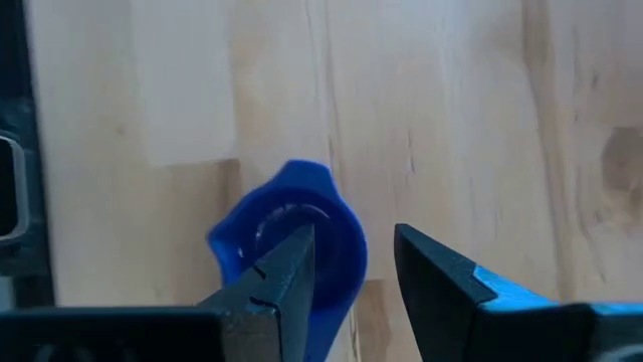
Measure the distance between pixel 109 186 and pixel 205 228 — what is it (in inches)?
1.98

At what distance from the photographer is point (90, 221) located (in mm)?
150

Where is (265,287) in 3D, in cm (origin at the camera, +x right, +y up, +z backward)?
(-1.2, -2.1, -6.4)

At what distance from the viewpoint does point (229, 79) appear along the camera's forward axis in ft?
0.469

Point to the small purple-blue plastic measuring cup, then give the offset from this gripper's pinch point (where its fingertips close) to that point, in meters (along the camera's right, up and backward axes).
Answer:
(340, 245), offset (-0.006, -0.005, -0.010)

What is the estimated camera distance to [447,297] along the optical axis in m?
0.070

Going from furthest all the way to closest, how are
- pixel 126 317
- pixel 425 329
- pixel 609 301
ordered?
1. pixel 609 301
2. pixel 425 329
3. pixel 126 317

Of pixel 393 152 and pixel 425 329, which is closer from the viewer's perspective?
pixel 425 329

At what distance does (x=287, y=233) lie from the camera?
0.128 metres

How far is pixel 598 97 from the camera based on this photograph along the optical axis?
129 mm

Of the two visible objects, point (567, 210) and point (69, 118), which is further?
point (69, 118)

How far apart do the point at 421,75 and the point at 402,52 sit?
0.013 meters

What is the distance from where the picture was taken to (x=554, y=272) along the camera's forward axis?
0.131 metres

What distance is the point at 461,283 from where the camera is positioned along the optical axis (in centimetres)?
6.6

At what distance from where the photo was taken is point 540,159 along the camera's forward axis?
0.131 meters

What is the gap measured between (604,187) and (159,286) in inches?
7.62

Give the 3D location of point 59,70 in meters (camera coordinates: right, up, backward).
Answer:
(-0.126, 0.052, -0.151)

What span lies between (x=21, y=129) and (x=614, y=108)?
0.255 m
